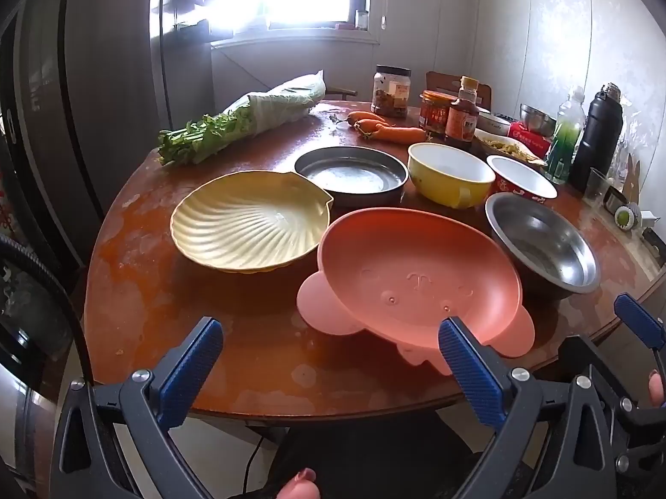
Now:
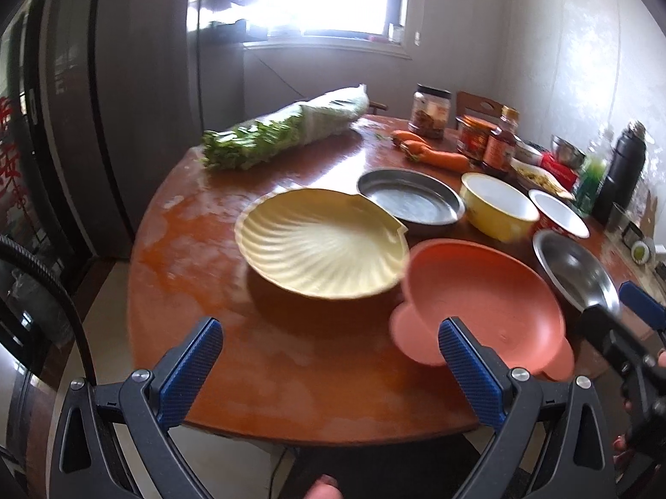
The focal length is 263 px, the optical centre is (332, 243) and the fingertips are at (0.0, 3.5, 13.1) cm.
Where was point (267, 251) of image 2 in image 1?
[199, 234]
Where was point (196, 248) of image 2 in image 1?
[144, 239]
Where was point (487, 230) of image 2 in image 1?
[435, 197]
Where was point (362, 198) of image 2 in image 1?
[295, 175]
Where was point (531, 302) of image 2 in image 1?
[481, 268]
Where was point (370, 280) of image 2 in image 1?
[292, 252]
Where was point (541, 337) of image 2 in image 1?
[493, 306]
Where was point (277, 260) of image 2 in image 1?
[207, 241]
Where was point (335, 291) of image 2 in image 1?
[255, 265]
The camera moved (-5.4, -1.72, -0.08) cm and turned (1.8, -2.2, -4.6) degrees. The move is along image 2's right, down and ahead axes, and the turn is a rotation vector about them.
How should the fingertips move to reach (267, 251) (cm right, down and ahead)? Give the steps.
Match in image 1: (199, 234)
Lens distortion: too large to triangulate
Estimated depth ≈ 22.2 cm
Right of the camera = (x − centre x) × depth ÷ focal length = (267 − 332) × 22.2 ÷ 263 = -5.5 cm
Down from the camera = (y − centre y) × depth ÷ focal length = (251 − 243) × 22.2 ÷ 263 = 0.7 cm
Offset = (right, down, depth) − fingertips = (-5.5, 0.7, 22.2) − (0.0, 3.5, 13.1) = (-5.5, -2.8, 9.1) cm
Between the fingers? no
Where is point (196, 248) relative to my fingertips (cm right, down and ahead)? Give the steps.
Match in image 1: (144, 239)
Lens distortion: too large to triangulate
Estimated depth ≈ 22.8 cm
Right of the camera ≈ -13.1 cm
Down from the camera ≈ 0.5 cm
Offset = (right, down, depth) − fingertips = (-13.1, 0.5, 22.8) − (0.0, 3.5, 13.1) = (-13.1, -3.0, 9.7) cm
Between the fingers? no
